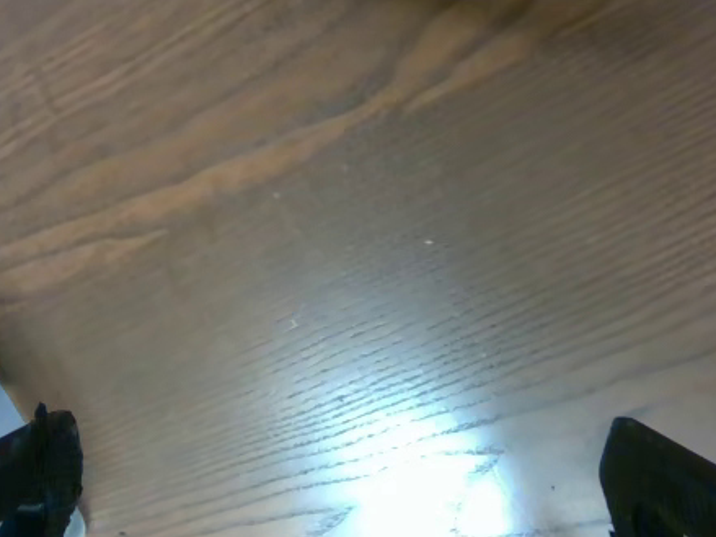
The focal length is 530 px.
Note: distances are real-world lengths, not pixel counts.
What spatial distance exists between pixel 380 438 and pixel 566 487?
0.100 metres

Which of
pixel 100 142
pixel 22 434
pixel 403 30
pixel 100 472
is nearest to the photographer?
pixel 22 434

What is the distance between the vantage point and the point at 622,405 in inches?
10.58

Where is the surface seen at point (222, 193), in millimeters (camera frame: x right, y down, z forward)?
(-71, -39, 273)

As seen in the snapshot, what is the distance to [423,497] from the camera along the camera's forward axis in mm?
291

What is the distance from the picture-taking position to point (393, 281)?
0.889 ft

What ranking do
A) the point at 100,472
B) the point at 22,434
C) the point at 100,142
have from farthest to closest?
the point at 100,472 → the point at 100,142 → the point at 22,434

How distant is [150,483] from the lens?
0.311 m

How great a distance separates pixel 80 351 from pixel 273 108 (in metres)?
0.179

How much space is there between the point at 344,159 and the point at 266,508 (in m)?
0.203

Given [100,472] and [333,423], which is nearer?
[333,423]

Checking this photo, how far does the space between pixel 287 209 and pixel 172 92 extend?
85 millimetres

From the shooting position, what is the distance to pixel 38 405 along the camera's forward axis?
311 mm

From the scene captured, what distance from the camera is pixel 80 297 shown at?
0.294m

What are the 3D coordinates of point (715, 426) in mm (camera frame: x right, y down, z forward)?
(175, 78, 265)

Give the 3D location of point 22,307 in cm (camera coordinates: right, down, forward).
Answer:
(-19.6, 2.3, 30.0)

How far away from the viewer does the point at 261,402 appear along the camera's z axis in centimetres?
29.2

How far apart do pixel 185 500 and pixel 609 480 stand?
27.8 centimetres

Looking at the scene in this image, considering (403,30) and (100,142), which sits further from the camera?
(100,142)

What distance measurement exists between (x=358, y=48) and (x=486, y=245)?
0.373 ft

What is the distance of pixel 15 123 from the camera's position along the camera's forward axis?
280 millimetres

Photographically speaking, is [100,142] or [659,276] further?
[100,142]

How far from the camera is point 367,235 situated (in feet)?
0.880
